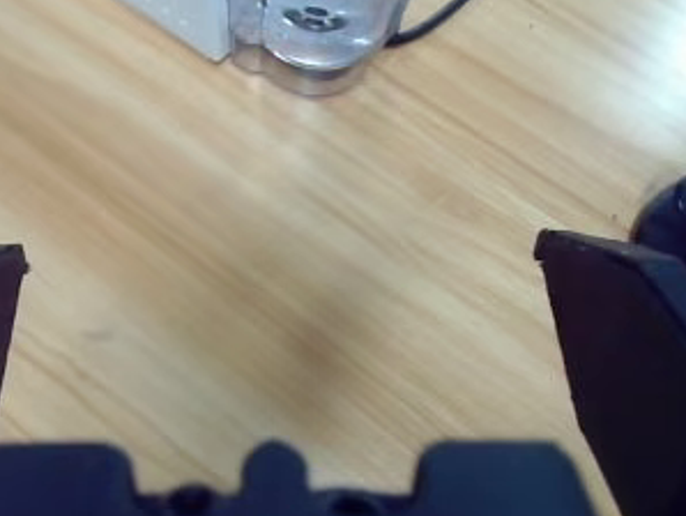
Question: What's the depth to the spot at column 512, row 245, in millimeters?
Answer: The camera sees the spot at column 512, row 245 at a depth of 364 millimeters.

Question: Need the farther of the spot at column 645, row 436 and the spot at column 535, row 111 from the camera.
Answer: Between the spot at column 645, row 436 and the spot at column 535, row 111, the object deeper in the scene is the spot at column 535, row 111.

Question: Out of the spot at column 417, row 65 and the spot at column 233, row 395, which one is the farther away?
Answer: In terms of distance to the camera, between the spot at column 417, row 65 and the spot at column 233, row 395 the larger belongs to the spot at column 417, row 65.

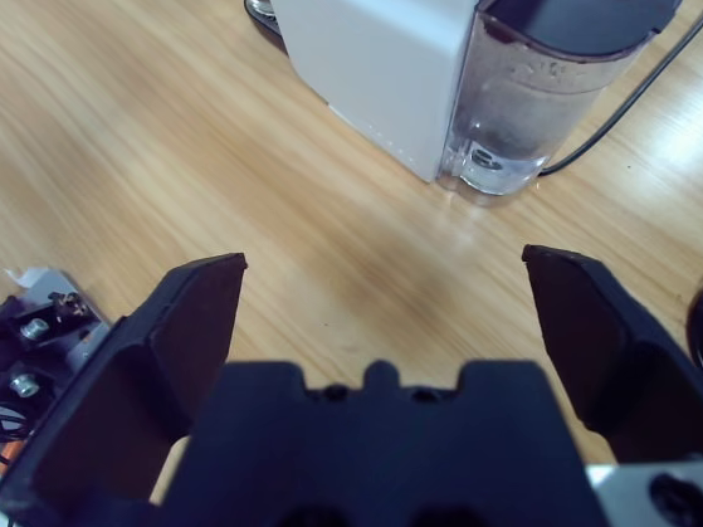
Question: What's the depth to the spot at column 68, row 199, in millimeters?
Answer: The camera sees the spot at column 68, row 199 at a depth of 369 millimeters.

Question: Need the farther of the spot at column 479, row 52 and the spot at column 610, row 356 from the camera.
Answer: Between the spot at column 479, row 52 and the spot at column 610, row 356, the object deeper in the scene is the spot at column 479, row 52.

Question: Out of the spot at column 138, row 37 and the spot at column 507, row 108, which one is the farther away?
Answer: In terms of distance to the camera, between the spot at column 138, row 37 and the spot at column 507, row 108 the larger belongs to the spot at column 138, row 37.

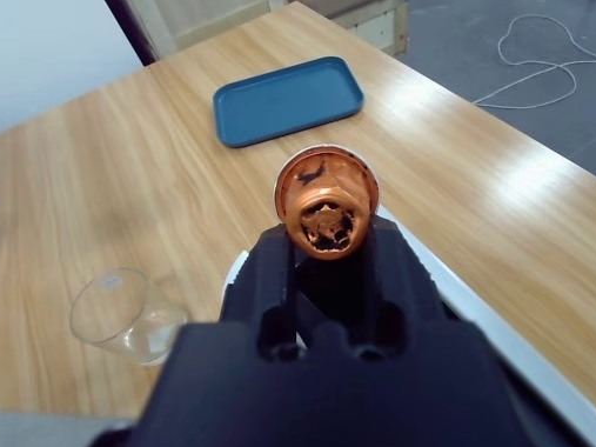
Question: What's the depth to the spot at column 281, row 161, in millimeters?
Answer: The camera sees the spot at column 281, row 161 at a depth of 525 millimeters.

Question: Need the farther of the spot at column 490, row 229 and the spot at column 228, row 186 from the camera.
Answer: Between the spot at column 490, row 229 and the spot at column 228, row 186, the object deeper in the scene is the spot at column 228, row 186.

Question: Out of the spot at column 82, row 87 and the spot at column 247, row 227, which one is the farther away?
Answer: In terms of distance to the camera, between the spot at column 82, row 87 and the spot at column 247, row 227 the larger belongs to the spot at column 82, row 87.

